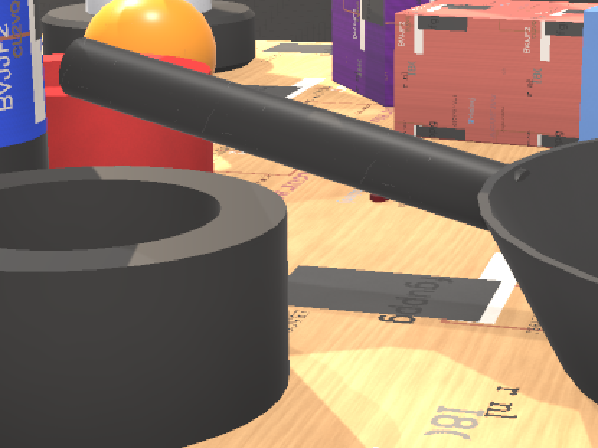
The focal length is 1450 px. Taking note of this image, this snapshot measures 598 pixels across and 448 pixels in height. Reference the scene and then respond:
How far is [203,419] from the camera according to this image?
35.8 cm

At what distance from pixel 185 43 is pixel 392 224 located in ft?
0.74

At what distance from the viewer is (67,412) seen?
1.130 ft

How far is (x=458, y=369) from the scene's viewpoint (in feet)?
1.33

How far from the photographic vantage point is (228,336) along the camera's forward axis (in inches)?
14.13

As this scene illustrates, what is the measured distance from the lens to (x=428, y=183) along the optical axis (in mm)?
453

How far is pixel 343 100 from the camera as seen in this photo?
0.82 meters

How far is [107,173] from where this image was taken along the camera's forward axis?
0.43 meters

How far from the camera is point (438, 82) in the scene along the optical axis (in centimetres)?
70.3

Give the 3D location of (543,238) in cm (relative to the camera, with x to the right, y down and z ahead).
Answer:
(7.5, 0.4, 44.3)

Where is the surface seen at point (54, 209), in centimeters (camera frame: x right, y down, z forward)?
(-7.2, -0.4, 42.6)

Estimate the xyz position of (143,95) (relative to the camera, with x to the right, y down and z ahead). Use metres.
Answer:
(-0.054, -0.044, 0.499)

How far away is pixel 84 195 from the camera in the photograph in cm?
42.7
